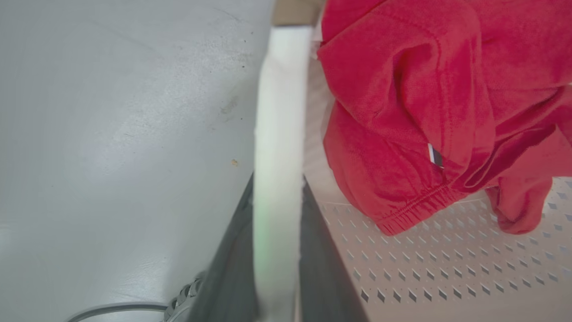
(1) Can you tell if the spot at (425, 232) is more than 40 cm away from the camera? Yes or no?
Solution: No.
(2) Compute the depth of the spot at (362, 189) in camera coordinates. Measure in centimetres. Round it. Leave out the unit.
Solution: 23
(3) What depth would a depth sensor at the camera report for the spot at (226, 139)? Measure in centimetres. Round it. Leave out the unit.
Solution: 24
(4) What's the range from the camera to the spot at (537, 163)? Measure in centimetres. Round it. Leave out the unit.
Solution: 17
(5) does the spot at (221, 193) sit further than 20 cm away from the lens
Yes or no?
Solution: Yes.
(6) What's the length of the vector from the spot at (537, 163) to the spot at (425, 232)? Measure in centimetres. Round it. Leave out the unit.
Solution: 11
